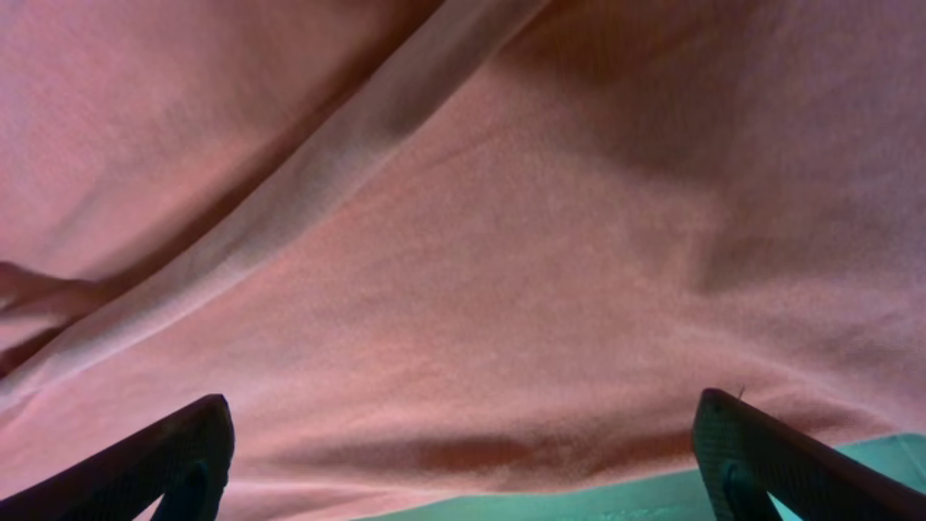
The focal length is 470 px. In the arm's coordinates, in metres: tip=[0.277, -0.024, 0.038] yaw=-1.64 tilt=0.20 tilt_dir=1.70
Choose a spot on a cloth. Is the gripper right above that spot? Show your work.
Cloth: at (452, 225)
Spot straight below the gripper: (493, 299)
Error right in the picture ≈ -0.013 m
Error up in the picture ≈ 0.023 m
Picture right, in the arm's axes = (cos(yaw), sin(yaw)) = (cos(-1.64), sin(-1.64)) = (-0.069, -0.998)
Picture up, in the arm's axes = (-sin(yaw), cos(yaw)) = (0.998, -0.069)
Move = error right × picture right + error up × picture up = -0.013 × (-0.069, -0.998) + 0.023 × (0.998, -0.069) = (0.024, 0.011) m
Goal = tip + move = (0.277, -0.024) + (0.024, 0.011) = (0.301, -0.013) m
Length of the move = √(0.024² + 0.011²) = 0.026 m
Lined up (within 0.02 m)? 0.026 ≥ 0.02, so no
